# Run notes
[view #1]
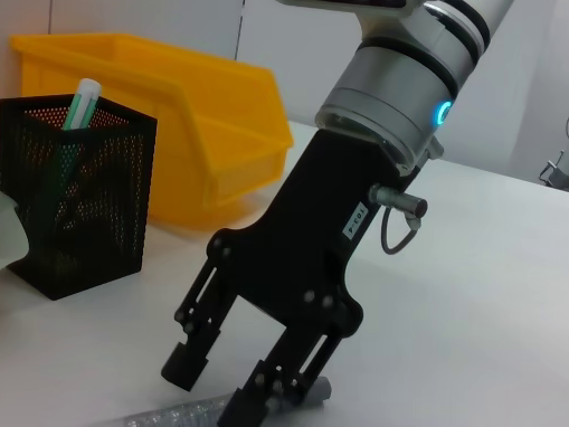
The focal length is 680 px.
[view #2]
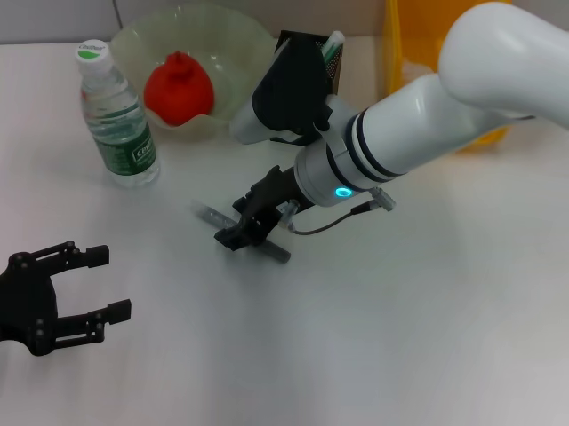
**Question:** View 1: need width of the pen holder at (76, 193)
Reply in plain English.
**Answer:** That'd be about 8.7 cm.

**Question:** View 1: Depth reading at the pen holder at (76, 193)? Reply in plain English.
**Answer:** 40.7 cm from the camera.

